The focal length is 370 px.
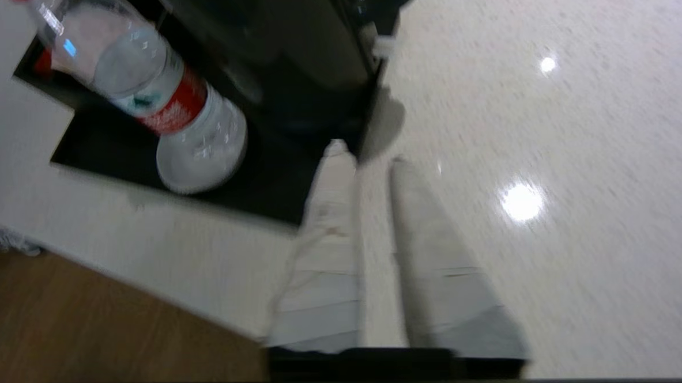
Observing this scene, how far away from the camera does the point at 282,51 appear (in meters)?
0.241

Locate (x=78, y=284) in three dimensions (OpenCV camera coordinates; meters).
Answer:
(-0.982, 0.348, 1.367)

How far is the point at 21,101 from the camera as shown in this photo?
501 mm

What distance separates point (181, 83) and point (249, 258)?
155mm

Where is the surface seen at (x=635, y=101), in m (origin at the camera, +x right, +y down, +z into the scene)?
(0.224, -0.069, 0.280)

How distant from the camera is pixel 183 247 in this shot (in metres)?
0.351

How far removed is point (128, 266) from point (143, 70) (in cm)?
20.1

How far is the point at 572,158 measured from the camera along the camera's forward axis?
0.280 metres

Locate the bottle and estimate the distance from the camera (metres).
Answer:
(143,82), 0.260 metres

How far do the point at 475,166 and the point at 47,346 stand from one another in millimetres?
1662

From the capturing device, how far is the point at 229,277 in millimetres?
327

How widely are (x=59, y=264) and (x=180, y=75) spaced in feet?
5.082

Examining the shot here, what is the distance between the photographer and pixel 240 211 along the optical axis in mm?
345

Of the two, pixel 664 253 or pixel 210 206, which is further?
pixel 210 206

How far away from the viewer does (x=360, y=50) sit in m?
0.276

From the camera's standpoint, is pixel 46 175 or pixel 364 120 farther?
pixel 46 175

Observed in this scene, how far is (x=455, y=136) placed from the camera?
31.2 cm

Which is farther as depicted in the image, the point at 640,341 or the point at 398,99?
the point at 398,99
